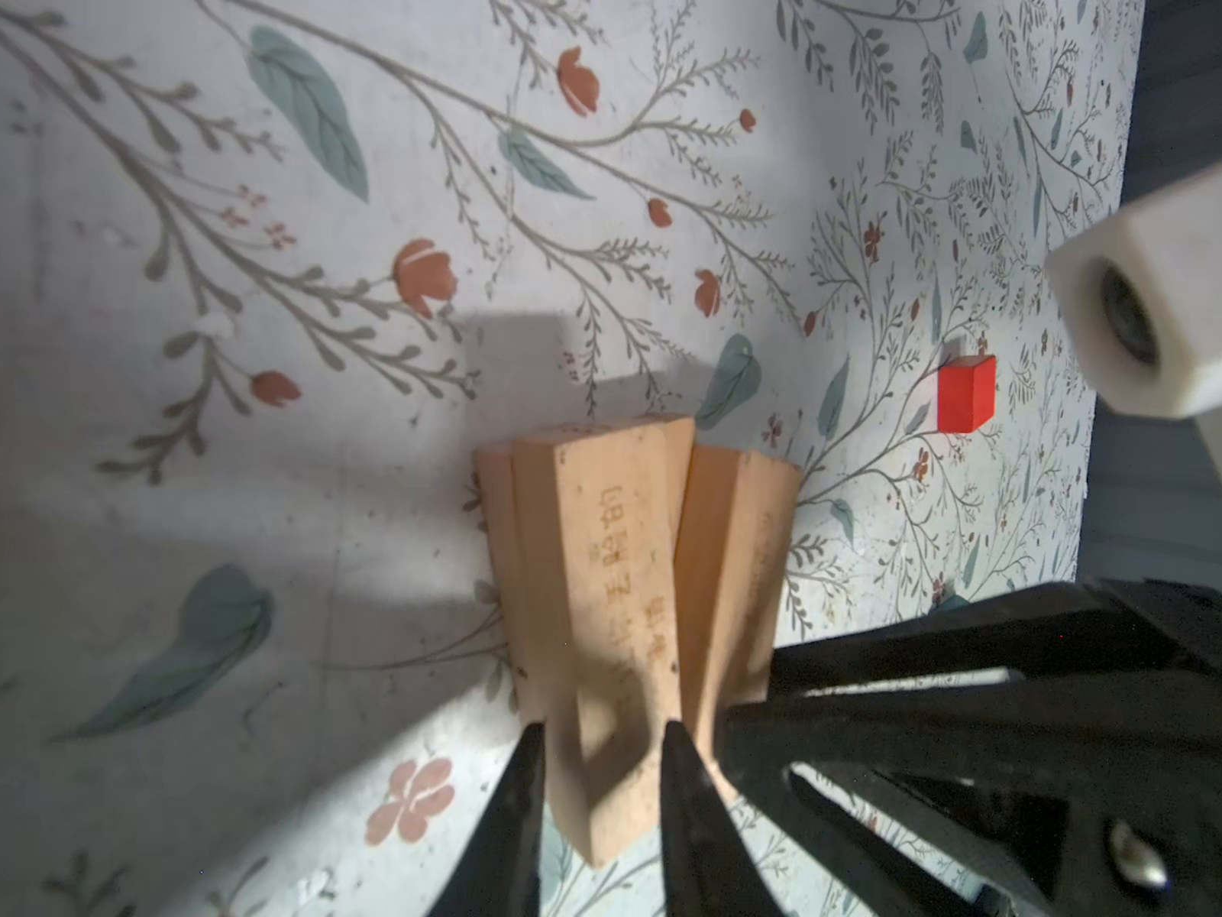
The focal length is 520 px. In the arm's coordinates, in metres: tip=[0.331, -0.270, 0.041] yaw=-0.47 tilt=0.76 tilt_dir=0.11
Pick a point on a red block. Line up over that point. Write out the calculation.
Red block: pixel (965, 380)
Spot straight below the gripper: (599, 757)
Error right in the picture ≈ 0.227 m
Error up in the picture ≈ 0.073 m
Picture right, in the arm's axes = (cos(yaw), sin(yaw)) = (cos(-0.47), sin(-0.47)) = (0.892, -0.453)
Picture up, in the arm's axes = (-sin(yaw), cos(yaw)) = (0.453, 0.892)
Move = error right × picture right + error up × picture up = 0.227 × (0.892, -0.453) + 0.073 × (0.453, 0.892) = (0.236, -0.038) m
New position = tip + move = (0.331, -0.270) + (0.236, -0.038) = (0.567, -0.308) m
Distance to move = √(0.236² + (-0.038)²) = 0.239 m
Lined up already (within 0.02 m)? 0.239 ≥ 0.02, so no
